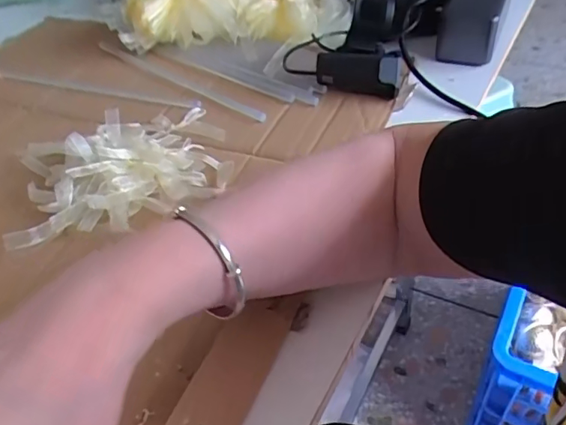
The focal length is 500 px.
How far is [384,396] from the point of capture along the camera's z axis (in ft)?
3.46

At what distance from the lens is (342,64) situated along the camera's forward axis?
44.2 cm

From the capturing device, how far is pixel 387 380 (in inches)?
42.09

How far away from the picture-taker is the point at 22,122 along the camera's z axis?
1.646 feet

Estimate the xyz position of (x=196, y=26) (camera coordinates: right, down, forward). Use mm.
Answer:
(-93, -199, 536)

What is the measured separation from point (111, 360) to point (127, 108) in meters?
0.35

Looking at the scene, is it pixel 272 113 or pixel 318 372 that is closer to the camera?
pixel 318 372

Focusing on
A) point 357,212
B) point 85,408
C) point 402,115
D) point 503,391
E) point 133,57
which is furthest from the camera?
point 503,391

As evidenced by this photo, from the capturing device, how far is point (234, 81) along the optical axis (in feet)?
1.62

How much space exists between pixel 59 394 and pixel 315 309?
16.5cm

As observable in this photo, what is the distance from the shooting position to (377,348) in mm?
1118

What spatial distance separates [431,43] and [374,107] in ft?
0.51

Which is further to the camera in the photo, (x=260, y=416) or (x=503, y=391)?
(x=503, y=391)

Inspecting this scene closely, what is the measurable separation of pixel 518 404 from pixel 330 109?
0.54m

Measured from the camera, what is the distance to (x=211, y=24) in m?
0.53

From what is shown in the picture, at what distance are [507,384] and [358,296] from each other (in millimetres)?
505

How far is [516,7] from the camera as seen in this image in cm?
54.4

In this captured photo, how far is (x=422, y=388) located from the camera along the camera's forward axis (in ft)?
3.48

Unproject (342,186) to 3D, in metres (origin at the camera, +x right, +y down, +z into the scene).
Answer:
(0.032, -0.014, 0.274)

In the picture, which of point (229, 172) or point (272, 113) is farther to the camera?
point (272, 113)

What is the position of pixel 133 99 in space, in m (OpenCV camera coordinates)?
(-0.145, -0.110, 0.487)

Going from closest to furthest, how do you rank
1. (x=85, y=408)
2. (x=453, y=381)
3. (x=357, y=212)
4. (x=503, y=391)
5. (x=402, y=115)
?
(x=85, y=408) → (x=357, y=212) → (x=402, y=115) → (x=503, y=391) → (x=453, y=381)

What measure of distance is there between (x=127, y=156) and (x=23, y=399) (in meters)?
0.24
